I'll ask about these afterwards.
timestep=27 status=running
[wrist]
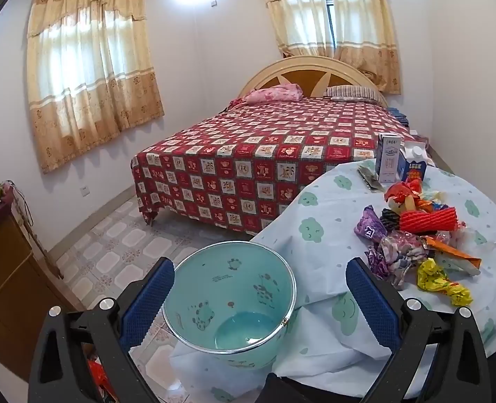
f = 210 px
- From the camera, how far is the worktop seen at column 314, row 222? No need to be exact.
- 399 mm.
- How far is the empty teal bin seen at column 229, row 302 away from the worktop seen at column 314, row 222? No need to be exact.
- 273 mm.
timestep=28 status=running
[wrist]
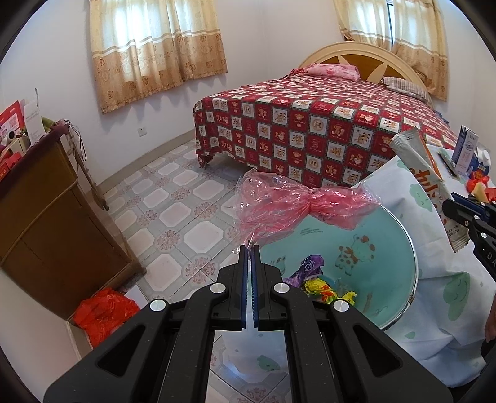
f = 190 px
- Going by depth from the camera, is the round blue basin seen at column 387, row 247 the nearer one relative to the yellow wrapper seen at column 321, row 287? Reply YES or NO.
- YES.
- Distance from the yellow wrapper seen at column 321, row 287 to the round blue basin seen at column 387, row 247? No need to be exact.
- 151 mm.
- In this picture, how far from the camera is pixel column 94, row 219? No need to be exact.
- 571 mm.
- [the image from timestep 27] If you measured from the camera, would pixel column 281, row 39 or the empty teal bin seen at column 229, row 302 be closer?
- The empty teal bin seen at column 229, row 302.
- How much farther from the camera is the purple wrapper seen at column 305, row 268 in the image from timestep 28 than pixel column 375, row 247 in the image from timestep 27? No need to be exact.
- 56 mm.
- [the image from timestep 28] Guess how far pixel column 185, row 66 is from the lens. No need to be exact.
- 1519 mm.
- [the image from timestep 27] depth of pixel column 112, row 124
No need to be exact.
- 1689 mm.
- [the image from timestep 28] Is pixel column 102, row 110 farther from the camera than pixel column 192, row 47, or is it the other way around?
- Pixel column 192, row 47.
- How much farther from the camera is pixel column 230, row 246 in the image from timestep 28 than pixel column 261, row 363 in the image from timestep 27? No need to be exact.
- 637 mm.
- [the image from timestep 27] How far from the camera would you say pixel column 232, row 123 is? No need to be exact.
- 1477 mm.
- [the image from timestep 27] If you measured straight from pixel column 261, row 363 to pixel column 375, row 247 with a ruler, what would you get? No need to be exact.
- 297 mm.
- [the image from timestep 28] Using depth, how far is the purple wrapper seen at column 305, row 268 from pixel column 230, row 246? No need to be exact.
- 642 mm.
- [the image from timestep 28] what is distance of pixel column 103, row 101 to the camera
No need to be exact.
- 1124 mm.
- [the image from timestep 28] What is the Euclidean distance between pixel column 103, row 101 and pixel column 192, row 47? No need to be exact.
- 1104 mm.
